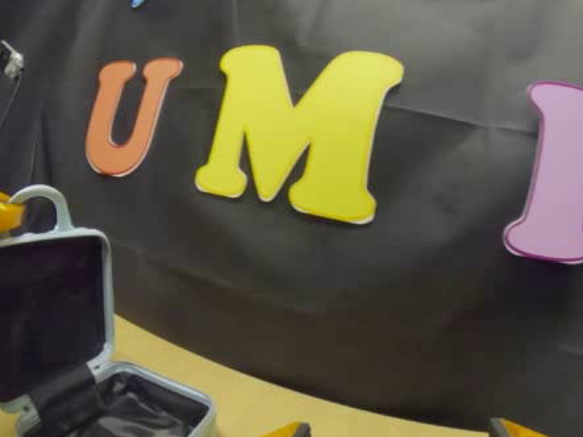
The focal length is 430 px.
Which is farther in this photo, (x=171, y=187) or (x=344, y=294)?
(x=171, y=187)

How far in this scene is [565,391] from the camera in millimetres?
540

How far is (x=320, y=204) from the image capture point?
2.259 feet

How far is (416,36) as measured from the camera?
652 millimetres

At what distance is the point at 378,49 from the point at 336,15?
138 millimetres

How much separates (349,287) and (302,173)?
0.233 m

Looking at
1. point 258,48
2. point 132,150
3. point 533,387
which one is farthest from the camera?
point 132,150

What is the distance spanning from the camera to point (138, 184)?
92.1 cm

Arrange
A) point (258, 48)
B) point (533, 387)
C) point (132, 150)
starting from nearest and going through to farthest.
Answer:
point (533, 387) < point (258, 48) < point (132, 150)

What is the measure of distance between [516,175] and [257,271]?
474mm

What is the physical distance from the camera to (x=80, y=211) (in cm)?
102.5

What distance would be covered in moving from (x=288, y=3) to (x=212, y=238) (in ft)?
1.860

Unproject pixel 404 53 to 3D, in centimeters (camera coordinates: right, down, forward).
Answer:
(17.9, -33.0, 65.5)

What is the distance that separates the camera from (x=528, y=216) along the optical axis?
0.543 metres

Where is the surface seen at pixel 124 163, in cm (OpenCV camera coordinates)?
(-41.6, -15.1, 95.1)

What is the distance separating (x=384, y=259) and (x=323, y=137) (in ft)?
0.840

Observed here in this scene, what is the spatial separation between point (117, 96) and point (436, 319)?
0.955 m

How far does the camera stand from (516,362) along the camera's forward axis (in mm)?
570

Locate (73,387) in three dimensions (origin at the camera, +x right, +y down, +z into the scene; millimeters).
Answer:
(-362, 277, 530)

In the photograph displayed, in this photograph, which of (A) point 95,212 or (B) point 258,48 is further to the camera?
(A) point 95,212

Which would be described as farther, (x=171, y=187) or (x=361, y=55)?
(x=171, y=187)

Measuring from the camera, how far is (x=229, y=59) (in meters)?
0.826

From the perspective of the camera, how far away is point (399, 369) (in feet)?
2.125
